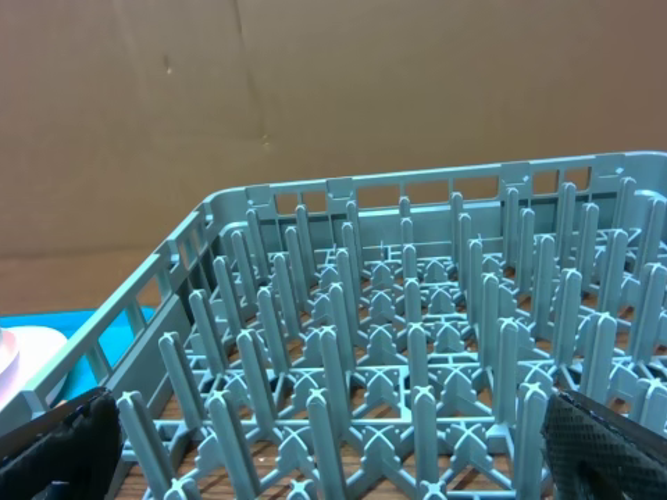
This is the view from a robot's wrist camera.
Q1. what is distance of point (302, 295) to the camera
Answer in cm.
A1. around 45.9 centimetres

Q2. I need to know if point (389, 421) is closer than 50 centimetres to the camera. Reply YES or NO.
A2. YES

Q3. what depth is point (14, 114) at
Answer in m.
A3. around 0.593 metres

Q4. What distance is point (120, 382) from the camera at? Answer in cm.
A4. around 30.8 centimetres

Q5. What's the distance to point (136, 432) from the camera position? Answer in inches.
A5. around 9.8 inches

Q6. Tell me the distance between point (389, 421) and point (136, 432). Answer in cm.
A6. around 15.5 centimetres

